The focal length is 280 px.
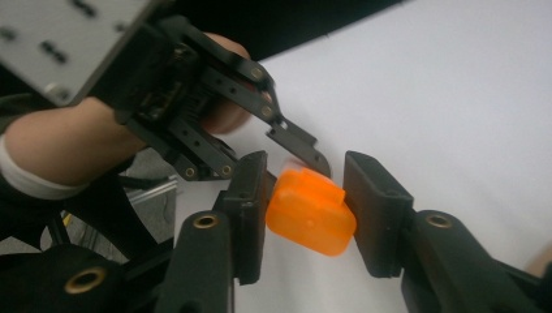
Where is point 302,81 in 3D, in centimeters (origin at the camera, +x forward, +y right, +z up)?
(37.2, 3.4, 9.8)

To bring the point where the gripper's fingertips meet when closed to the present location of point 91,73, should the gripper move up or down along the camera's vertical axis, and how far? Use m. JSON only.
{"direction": "up", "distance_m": 0.043}

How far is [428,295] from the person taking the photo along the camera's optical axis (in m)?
0.059

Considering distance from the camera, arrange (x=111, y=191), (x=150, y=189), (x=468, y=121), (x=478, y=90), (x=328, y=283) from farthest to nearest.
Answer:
(x=150, y=189)
(x=111, y=191)
(x=478, y=90)
(x=468, y=121)
(x=328, y=283)

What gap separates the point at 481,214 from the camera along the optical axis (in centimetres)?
19.1

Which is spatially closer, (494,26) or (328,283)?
(328,283)

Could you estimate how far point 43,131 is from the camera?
0.256 meters

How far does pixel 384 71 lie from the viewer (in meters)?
0.336

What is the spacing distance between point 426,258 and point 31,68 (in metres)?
0.160

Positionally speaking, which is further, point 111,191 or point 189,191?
point 111,191

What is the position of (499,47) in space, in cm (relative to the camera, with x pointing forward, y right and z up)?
(30.5, 24.1, 11.8)

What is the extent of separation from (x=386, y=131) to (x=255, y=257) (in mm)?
233

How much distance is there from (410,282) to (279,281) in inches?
5.89

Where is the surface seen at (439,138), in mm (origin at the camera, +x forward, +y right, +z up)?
(246, 142, 15)

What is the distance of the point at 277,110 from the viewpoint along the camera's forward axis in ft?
0.534

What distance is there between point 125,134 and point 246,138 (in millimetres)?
123

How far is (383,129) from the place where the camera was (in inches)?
10.72

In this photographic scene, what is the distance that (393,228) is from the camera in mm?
69

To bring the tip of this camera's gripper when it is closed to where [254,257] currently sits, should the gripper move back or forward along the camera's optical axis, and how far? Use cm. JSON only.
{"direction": "back", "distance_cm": 4.1}

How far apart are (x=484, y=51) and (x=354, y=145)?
0.189 m

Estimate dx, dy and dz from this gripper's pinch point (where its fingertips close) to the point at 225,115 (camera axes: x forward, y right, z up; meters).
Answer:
(0.077, -0.043, 0.034)

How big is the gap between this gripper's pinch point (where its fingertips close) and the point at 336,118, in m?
0.204

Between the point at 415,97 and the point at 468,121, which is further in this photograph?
the point at 415,97

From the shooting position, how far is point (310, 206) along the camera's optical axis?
7.7 cm

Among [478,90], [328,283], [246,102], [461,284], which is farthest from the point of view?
[478,90]

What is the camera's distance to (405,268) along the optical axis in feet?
0.224

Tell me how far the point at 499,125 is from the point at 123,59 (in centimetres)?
28.3
